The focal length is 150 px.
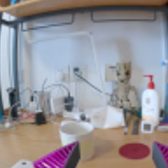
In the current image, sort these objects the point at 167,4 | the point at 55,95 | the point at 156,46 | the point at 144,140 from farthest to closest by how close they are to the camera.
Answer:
the point at 55,95, the point at 156,46, the point at 167,4, the point at 144,140

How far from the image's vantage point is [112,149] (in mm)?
395

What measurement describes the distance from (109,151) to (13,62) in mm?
720

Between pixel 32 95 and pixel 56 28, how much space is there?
394 millimetres

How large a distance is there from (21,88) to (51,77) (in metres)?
0.21

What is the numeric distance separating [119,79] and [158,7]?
37.0 cm

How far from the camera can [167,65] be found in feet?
2.17

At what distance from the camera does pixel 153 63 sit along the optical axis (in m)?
0.70

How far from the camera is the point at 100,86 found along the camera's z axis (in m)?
0.77

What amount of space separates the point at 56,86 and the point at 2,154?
0.49m

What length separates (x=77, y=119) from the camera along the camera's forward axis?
2.148 feet

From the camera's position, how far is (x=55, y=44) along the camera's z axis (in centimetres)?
79.7

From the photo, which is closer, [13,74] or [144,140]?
[144,140]

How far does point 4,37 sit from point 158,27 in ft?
2.95

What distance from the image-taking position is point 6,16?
0.82 metres

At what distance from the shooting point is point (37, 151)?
1.337 feet

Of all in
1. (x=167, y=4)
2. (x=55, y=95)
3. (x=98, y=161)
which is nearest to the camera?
(x=98, y=161)

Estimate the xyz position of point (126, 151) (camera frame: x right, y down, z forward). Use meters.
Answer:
(0.109, 0.184, 0.375)

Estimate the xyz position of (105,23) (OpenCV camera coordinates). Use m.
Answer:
(0.102, -0.309, 0.735)

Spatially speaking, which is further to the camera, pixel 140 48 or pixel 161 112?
pixel 140 48

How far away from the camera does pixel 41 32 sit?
80.8 centimetres

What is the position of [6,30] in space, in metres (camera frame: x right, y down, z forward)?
(-0.506, -0.323, 0.825)
